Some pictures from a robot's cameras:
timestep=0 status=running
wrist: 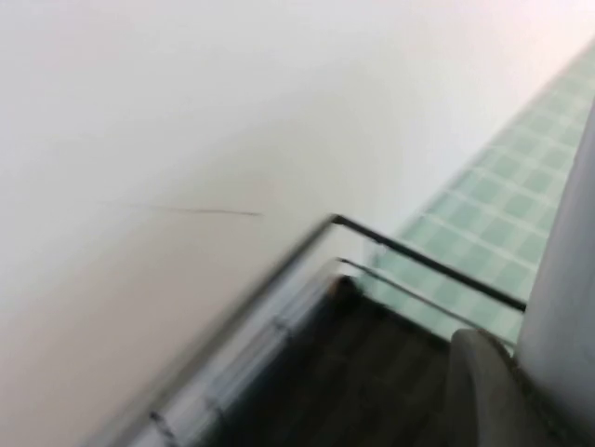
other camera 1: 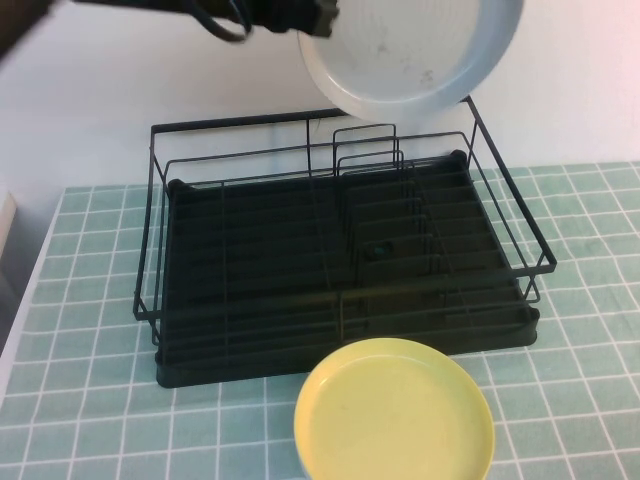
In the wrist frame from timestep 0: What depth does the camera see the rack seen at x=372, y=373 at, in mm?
About 528 mm
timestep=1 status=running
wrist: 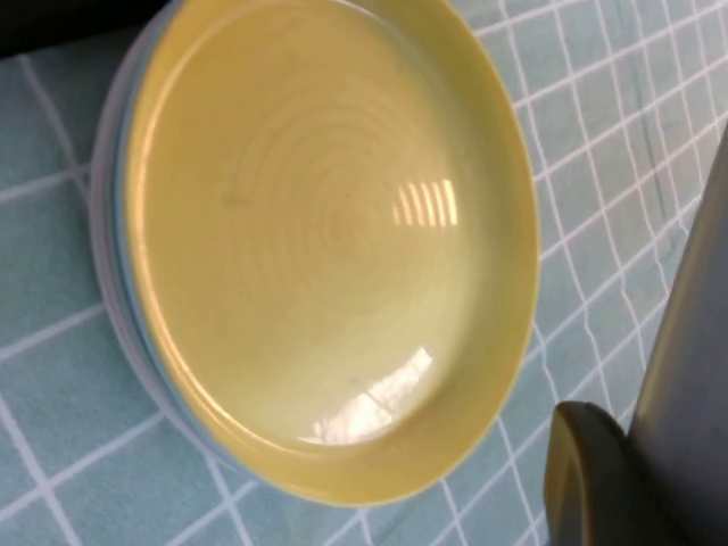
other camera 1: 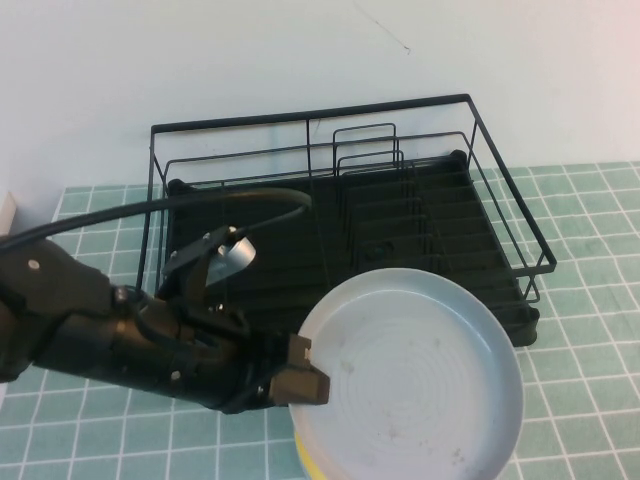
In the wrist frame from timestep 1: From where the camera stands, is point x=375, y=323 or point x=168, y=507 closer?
Point x=168, y=507
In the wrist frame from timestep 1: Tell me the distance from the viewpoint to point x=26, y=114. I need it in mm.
About 204 mm
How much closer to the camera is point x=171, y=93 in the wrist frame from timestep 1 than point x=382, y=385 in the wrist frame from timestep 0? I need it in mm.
298 mm
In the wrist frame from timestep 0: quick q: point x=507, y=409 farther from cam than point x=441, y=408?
No
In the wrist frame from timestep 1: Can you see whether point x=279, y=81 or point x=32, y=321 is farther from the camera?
Point x=279, y=81
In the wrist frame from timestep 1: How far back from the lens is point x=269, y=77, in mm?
About 248 mm
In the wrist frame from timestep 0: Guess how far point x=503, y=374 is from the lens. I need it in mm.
About 93 mm
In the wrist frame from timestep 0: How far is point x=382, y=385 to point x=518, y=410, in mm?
About 455 mm
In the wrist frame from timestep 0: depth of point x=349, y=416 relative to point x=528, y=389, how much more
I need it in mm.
About 409 mm
